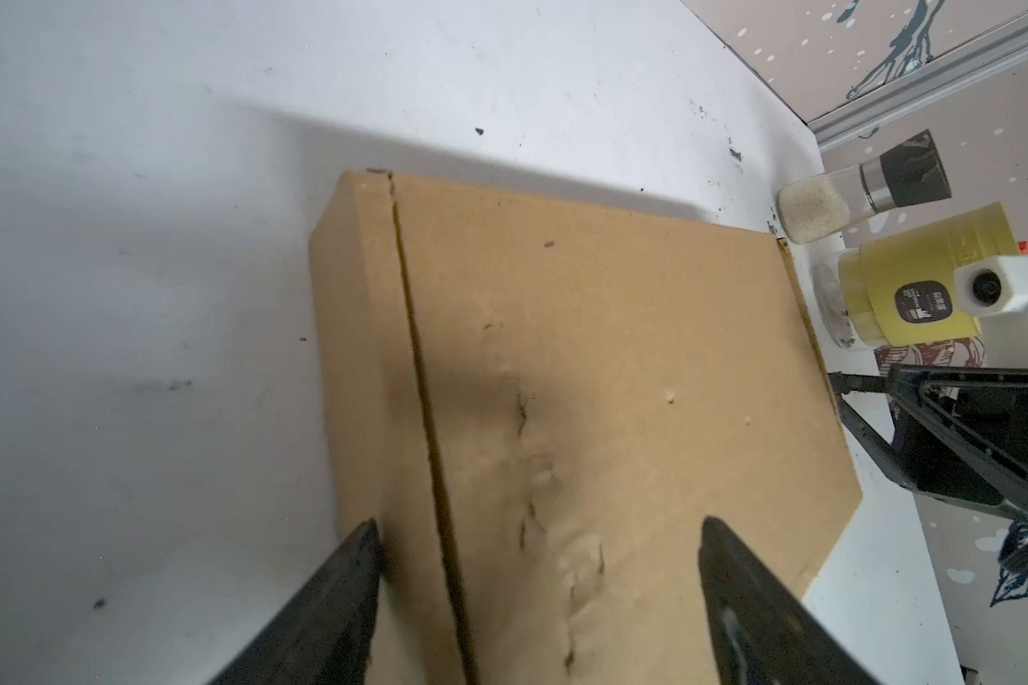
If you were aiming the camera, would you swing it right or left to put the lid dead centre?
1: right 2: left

1

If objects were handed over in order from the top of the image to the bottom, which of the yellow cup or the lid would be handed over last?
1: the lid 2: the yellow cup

2

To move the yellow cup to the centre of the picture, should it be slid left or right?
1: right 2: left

2

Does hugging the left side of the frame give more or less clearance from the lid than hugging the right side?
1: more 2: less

1

